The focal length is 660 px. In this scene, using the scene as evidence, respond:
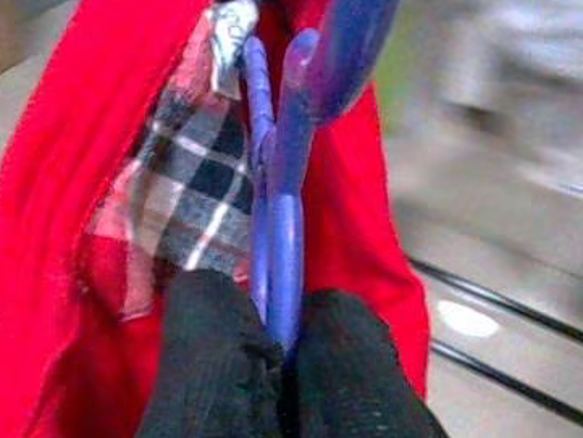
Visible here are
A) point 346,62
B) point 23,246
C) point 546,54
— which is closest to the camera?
point 346,62

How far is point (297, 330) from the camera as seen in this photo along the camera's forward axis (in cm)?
8.5

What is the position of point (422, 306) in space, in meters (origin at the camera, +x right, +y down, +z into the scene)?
(0.028, 0.019, 0.147)

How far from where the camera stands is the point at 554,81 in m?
0.643

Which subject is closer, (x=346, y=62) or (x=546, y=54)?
(x=346, y=62)

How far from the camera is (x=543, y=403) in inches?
36.11

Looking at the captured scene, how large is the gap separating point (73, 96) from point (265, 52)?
0.047 m

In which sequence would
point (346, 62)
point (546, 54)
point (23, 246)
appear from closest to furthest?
point (346, 62) < point (23, 246) < point (546, 54)

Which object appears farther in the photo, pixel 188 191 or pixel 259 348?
pixel 188 191

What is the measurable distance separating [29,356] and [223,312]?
56mm

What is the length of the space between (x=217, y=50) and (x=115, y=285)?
0.057 m

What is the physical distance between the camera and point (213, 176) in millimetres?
147

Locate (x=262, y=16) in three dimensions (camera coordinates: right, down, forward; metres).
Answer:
(-0.007, -0.047, 0.155)

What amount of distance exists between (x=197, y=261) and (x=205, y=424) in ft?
0.278

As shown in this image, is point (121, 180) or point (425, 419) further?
point (121, 180)

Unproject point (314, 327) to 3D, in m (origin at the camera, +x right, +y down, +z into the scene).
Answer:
(0.003, 0.014, 0.083)

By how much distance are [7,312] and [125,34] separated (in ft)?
0.209

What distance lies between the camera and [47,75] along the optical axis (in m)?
0.128

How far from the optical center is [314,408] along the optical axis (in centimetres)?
6.8

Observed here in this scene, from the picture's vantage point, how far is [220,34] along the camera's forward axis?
0.149 m

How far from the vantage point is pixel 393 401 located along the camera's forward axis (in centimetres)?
6.7

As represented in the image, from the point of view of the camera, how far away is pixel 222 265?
14.3 cm

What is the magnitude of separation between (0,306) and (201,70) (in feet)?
0.224
